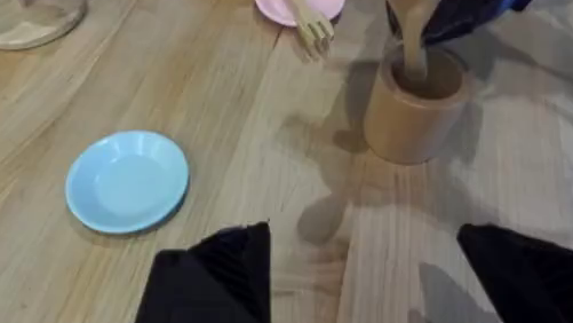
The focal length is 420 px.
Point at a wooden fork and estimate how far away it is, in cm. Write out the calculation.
Location: (311, 28)
Opposite edges: (296, 27), (322, 13)
Apparent size = √((322 - 296)² + (27 - 13)²) = 30 px
Real size ≈ 2.5 cm
Depth = focal length × real size / apparent size = 420 × 2.5 / 30 = 35.0 cm
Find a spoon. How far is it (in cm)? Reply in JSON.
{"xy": [408, 44], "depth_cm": 22.5}
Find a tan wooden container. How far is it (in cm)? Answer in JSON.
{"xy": [412, 101], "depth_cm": 24.7}
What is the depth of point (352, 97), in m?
0.33
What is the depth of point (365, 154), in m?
0.30
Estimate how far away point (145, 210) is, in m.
0.27
